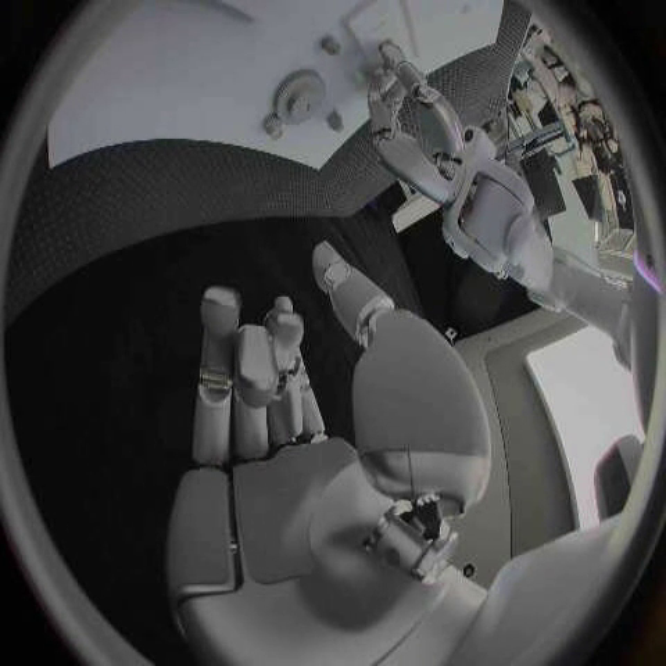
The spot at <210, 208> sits 0.23 m from the camera.
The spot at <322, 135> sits 0.23 m from the camera.
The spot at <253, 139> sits 0.17 m from the camera.
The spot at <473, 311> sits 2.50 m from the camera.
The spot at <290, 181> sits 0.30 m from the camera.
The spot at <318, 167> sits 0.31 m from the camera.
